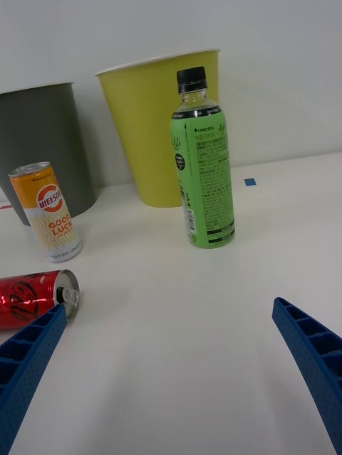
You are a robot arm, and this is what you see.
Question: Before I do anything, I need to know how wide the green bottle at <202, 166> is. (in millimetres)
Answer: The green bottle at <202, 166>: about 61 millimetres.

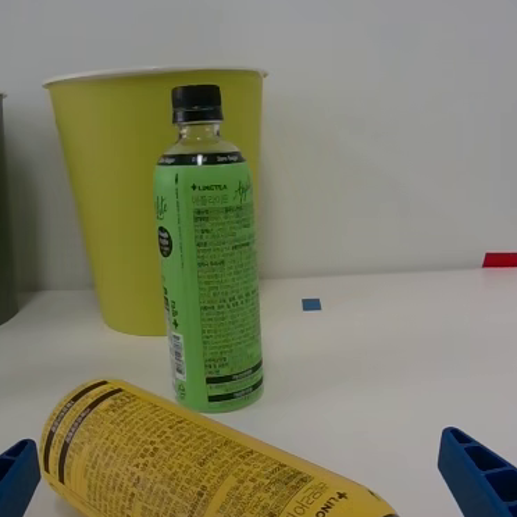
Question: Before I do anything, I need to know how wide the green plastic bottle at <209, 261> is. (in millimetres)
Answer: The green plastic bottle at <209, 261>: about 60 millimetres.

